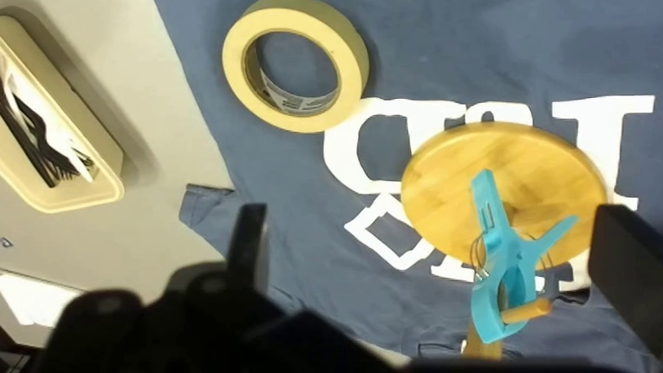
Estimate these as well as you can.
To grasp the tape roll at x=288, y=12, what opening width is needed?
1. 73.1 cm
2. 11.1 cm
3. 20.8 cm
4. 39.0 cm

2

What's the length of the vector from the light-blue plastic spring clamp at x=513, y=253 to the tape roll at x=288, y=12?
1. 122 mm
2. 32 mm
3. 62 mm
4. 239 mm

4

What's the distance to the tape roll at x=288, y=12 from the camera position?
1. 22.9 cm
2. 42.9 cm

2

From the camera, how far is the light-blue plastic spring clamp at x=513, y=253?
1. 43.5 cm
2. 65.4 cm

1

